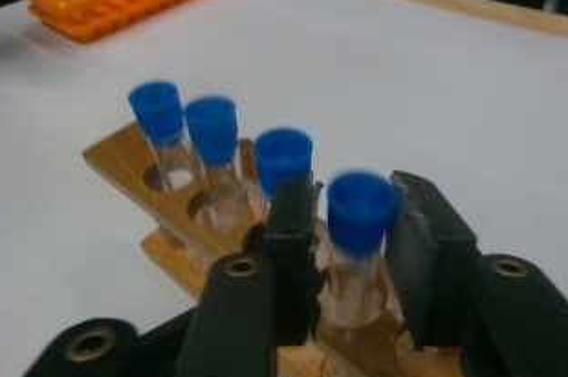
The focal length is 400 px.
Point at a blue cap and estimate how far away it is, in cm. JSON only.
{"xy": [360, 193], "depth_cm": 9.1}
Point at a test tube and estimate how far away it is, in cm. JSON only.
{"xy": [154, 103], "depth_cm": 13.2}
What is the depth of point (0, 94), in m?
0.38
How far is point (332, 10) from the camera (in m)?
0.46
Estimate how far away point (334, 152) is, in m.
0.29
